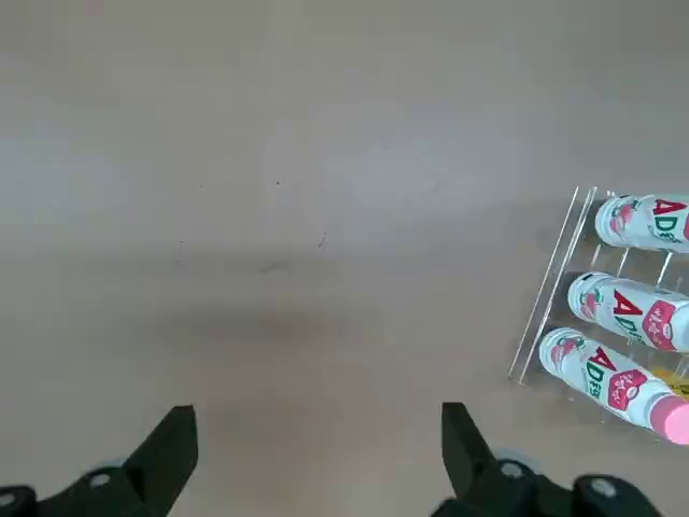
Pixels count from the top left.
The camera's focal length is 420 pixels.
<question>Estimate the distance from the camera to the spot at (327, 52).
[a] 43 in [b] 22 in [c] 87 in</question>
<answer>b</answer>
<question>Quick one: depth of the spot at (377, 487)?
[a] 6 in [b] 48 in [c] 12 in [d] 24 in</question>
<answer>d</answer>
<question>Guess how far the spot at (410, 126) is from the lens.
[a] 45 in [b] 22 in</question>
<answer>b</answer>
